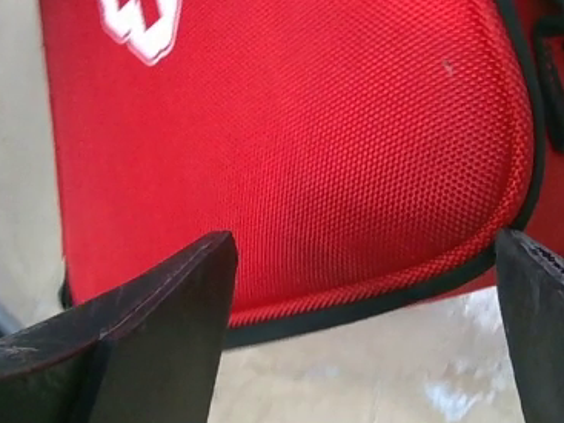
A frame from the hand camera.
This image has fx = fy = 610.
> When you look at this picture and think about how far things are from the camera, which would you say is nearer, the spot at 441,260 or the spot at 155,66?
That would be the spot at 441,260.
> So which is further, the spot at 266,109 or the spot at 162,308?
The spot at 266,109.
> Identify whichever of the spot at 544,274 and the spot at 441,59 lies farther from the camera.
The spot at 441,59 sits farther back.
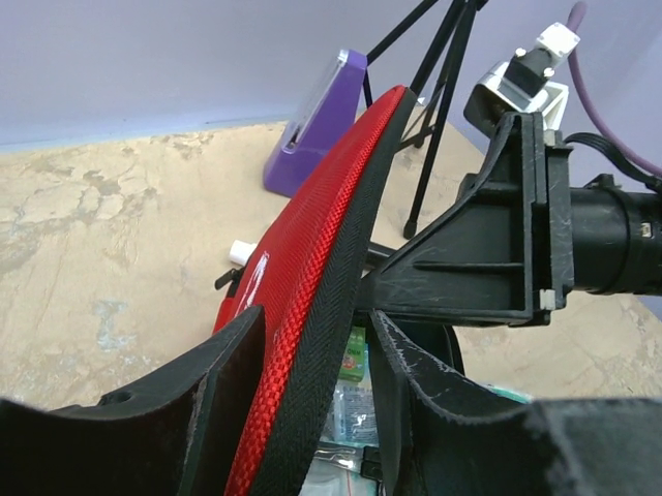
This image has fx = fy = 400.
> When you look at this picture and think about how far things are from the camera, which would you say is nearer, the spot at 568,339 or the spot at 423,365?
That would be the spot at 423,365.
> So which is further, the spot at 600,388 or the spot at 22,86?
The spot at 600,388.
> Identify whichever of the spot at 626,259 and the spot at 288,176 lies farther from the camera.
The spot at 288,176 sits farther back.
